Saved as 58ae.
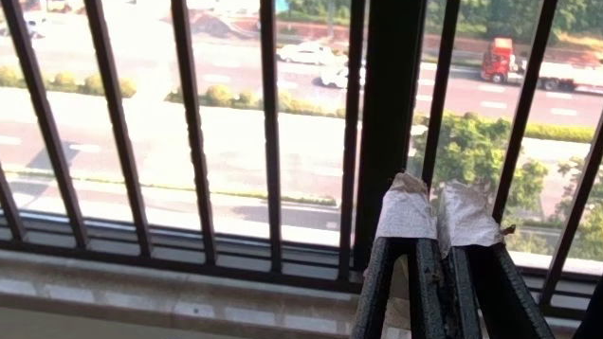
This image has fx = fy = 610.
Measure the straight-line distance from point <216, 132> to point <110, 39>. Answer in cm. 20.8cm.
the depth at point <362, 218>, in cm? 109.0cm.
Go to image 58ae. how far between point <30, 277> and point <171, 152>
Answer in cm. 40.1cm.
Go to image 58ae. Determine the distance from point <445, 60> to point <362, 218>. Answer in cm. 33.7cm.
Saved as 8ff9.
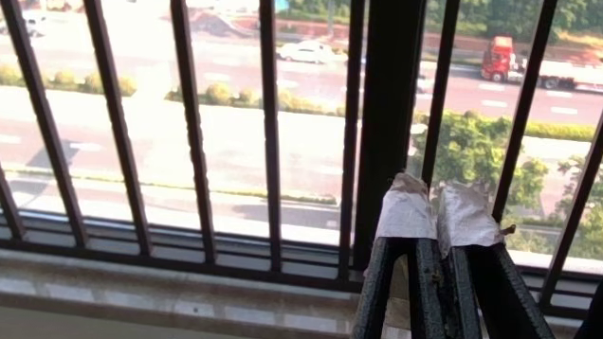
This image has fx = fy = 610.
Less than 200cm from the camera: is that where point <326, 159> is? Yes.
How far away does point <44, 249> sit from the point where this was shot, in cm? 124.3cm.
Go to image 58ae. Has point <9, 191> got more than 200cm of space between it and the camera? No.
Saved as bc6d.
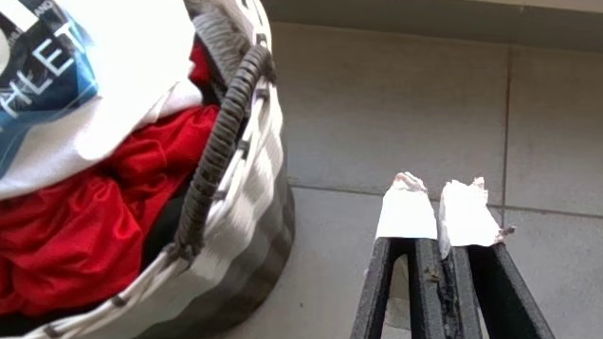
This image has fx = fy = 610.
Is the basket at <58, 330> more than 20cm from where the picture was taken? Yes.
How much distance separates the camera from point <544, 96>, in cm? 76.4cm.
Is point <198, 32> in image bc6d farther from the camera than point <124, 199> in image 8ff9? No.
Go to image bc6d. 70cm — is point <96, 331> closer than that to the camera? Yes.
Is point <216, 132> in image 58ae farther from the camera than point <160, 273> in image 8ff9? No.
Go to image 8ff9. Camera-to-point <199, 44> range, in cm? 96.5cm.
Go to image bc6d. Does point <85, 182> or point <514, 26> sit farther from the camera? Point <514, 26>.
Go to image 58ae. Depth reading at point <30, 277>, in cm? 124.8cm.
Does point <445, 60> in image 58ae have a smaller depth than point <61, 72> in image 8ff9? Yes.
